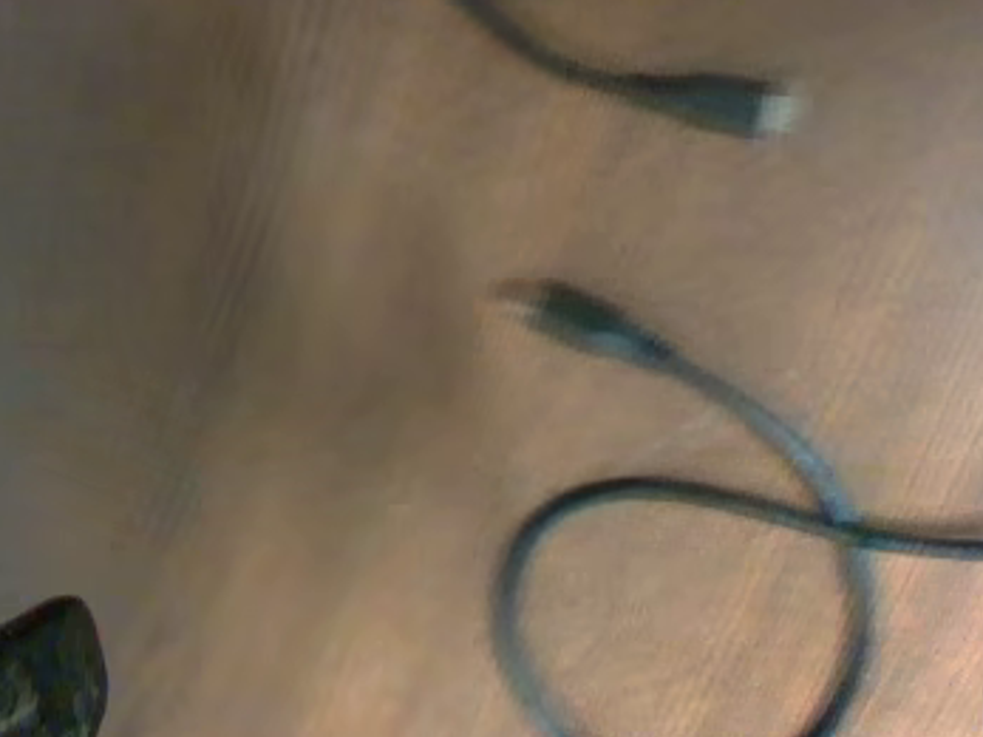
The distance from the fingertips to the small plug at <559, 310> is 20 cm.
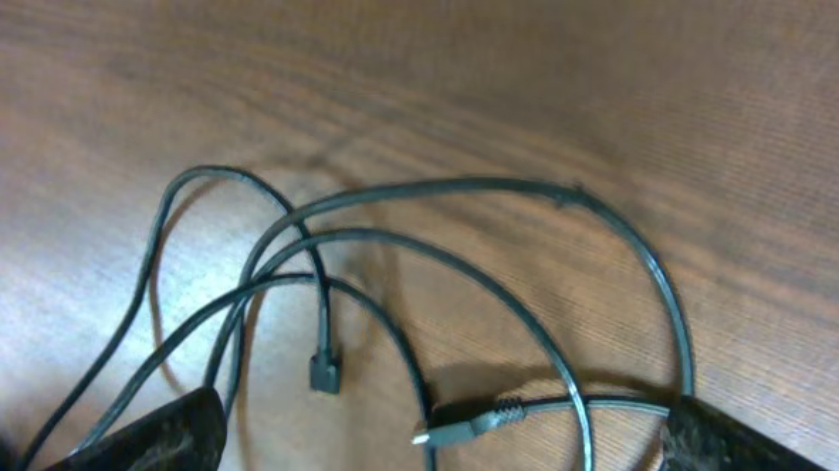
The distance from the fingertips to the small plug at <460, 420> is 12 cm.
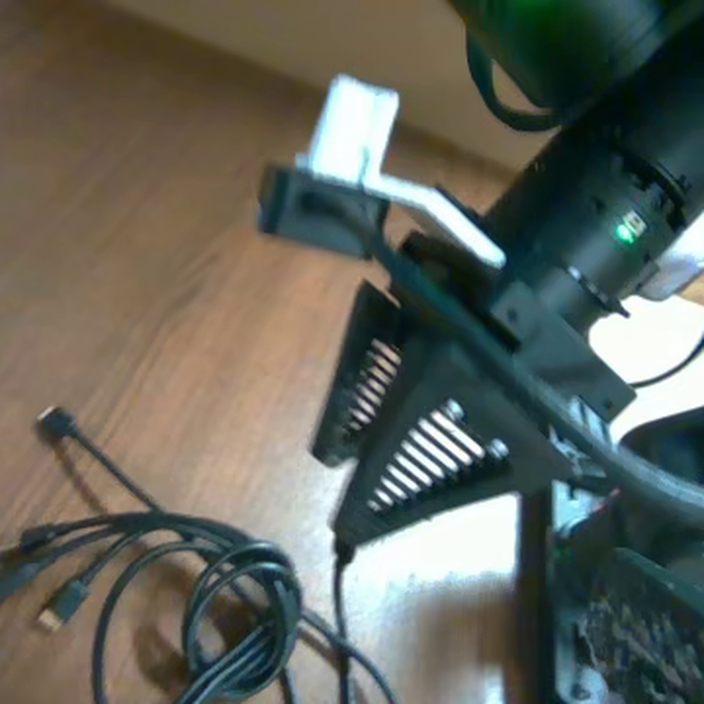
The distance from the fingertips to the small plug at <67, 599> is 32 cm.
